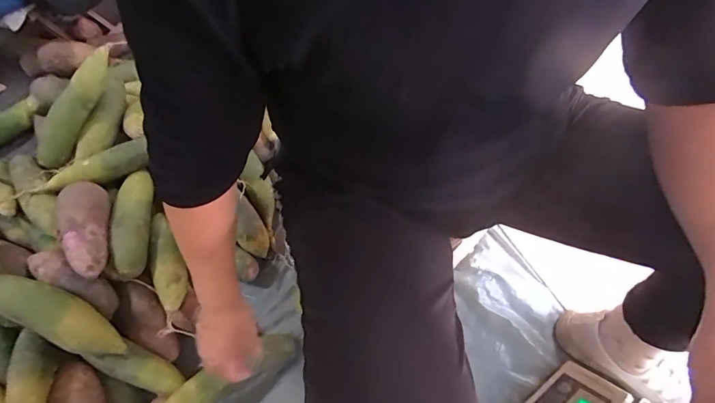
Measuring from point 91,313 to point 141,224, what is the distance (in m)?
0.150

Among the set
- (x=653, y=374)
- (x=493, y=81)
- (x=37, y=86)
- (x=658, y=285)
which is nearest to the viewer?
(x=493, y=81)

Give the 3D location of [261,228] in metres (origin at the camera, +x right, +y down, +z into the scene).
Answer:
(-0.177, 0.050, 0.722)

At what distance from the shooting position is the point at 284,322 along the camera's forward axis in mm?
694

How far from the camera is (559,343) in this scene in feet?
2.155

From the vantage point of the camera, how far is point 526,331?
0.662m

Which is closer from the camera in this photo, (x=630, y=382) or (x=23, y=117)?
(x=630, y=382)

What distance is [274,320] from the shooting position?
0.697 meters

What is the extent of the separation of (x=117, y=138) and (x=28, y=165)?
0.147 m

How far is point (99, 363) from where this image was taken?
0.561 m

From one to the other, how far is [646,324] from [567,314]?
194 millimetres

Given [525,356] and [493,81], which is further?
[525,356]

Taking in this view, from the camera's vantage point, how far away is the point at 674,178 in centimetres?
33.6

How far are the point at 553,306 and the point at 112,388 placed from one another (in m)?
0.734

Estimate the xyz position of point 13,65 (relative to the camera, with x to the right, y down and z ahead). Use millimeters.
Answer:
(-886, -351, 1007)

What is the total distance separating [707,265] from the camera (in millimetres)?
302

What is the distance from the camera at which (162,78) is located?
0.928 ft

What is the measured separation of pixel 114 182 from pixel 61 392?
1.118ft

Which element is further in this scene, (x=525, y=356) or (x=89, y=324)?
(x=525, y=356)

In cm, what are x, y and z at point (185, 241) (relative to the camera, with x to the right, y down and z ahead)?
(-17.8, 4.1, 40.3)

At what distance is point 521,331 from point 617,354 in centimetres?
13.9

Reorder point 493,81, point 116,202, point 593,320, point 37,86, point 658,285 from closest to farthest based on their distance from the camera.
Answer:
point 493,81 < point 658,285 < point 593,320 < point 116,202 < point 37,86

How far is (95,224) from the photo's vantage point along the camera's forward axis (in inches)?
24.78
